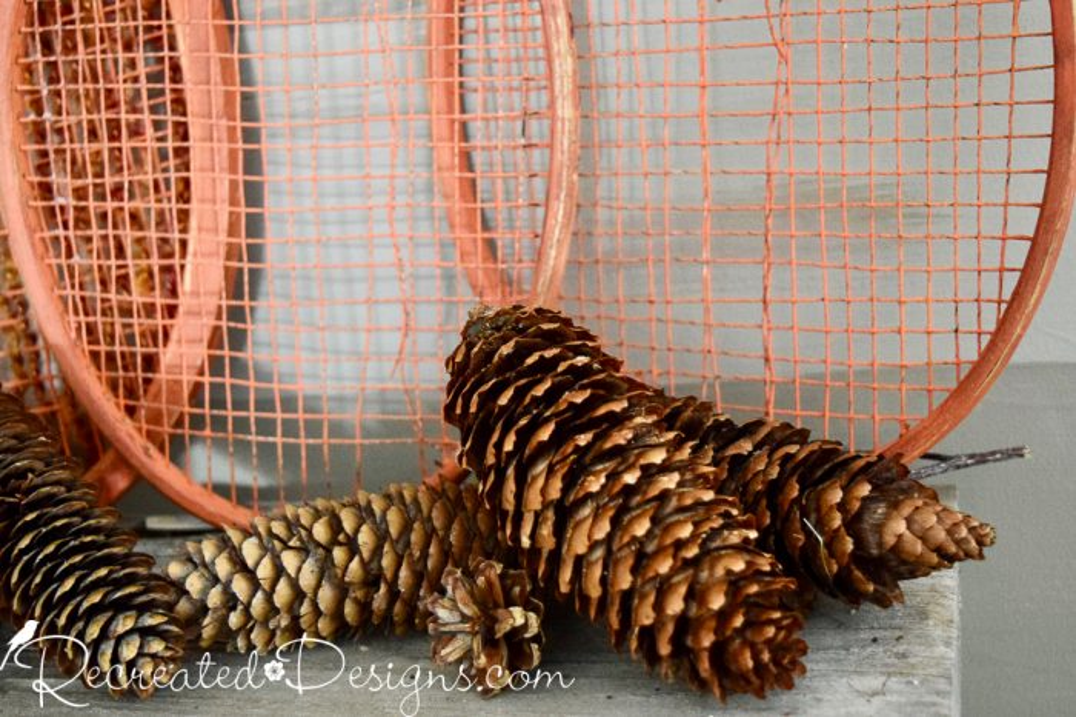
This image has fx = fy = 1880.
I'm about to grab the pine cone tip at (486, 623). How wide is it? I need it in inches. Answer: About 1.4 inches.
